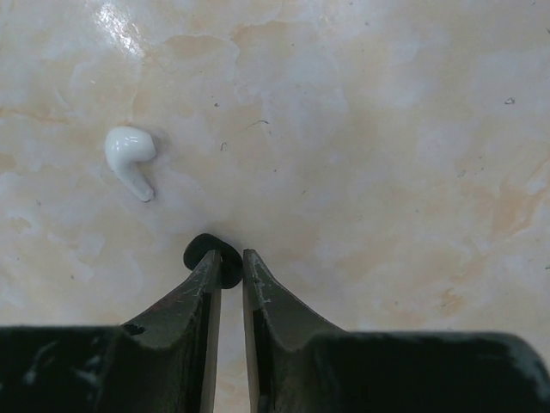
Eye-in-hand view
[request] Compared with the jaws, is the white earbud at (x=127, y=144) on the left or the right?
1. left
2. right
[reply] 1
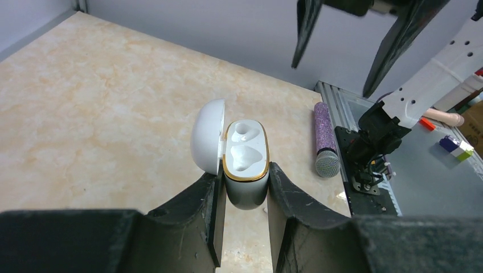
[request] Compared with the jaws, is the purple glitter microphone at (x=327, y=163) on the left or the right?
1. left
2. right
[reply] 2
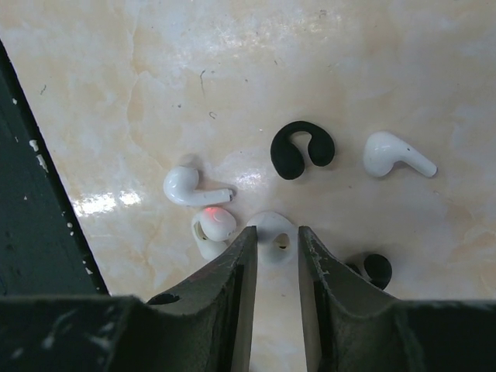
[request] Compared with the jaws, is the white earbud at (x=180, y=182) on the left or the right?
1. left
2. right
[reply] 1
